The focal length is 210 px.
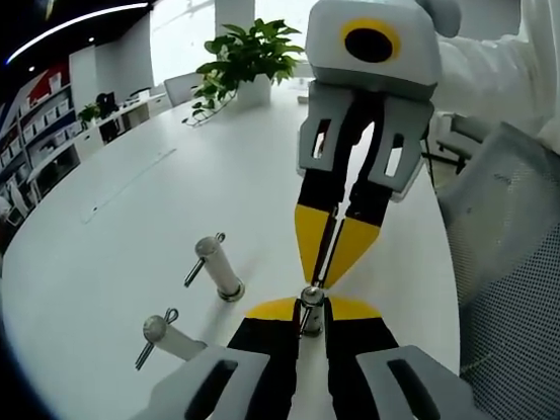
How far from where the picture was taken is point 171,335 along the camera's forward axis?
0.338 feet

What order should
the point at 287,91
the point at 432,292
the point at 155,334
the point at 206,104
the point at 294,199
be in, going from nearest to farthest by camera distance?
the point at 155,334 → the point at 432,292 → the point at 294,199 → the point at 206,104 → the point at 287,91

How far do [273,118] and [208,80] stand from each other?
0.327 m

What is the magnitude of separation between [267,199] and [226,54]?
717 mm

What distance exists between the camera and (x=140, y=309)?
173 millimetres

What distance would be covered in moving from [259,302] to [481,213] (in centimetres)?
27.7

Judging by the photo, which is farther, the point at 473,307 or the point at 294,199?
the point at 294,199

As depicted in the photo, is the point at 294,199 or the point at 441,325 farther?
the point at 294,199

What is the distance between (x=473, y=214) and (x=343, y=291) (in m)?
0.200

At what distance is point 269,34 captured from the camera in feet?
1.962

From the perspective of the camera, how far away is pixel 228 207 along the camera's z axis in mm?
287

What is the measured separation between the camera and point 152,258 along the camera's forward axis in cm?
22.6

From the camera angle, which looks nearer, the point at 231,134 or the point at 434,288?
the point at 434,288

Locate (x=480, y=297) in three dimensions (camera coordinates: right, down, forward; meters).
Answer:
(0.209, 0.098, 0.139)

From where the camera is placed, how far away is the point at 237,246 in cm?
23.4

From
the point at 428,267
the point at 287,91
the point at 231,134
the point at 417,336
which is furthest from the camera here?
the point at 287,91

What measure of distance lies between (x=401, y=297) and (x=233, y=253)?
0.176 metres

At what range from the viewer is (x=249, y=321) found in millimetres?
85

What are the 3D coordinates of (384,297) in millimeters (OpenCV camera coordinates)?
(93, 81, 168)

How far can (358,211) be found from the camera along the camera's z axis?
0.113 m

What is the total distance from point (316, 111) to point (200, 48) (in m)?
3.481

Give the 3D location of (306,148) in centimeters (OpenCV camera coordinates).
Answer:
(1.6, -3.8, 12.7)

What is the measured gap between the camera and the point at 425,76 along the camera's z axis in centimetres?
7.3
